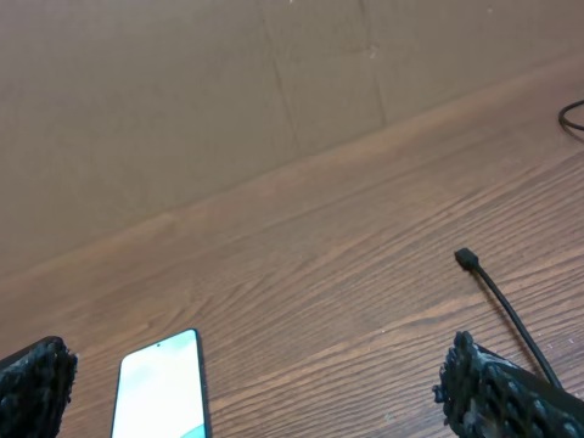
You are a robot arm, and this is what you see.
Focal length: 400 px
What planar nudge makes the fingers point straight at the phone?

In the wrist camera view, aligning the jaws with the phone takes a move of 7.7 centimetres left and 18.7 centimetres down.

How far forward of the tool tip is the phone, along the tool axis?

The approach-axis offset between the TCP and the phone is 13.4 centimetres.

